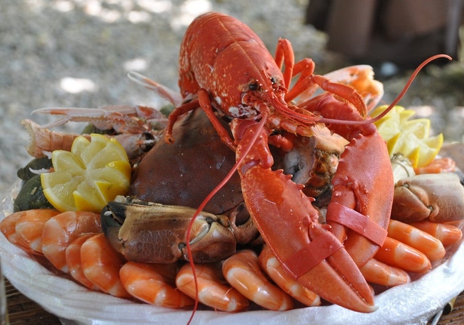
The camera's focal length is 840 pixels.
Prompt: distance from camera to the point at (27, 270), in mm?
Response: ~661 millimeters

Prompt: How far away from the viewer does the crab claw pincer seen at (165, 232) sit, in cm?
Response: ~62.9 centimeters

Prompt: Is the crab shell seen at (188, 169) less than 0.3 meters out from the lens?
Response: No

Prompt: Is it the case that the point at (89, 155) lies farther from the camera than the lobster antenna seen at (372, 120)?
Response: Yes

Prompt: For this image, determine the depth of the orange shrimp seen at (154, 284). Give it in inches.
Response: ~24.4 inches

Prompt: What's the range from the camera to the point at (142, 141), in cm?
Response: ~76.2 centimeters

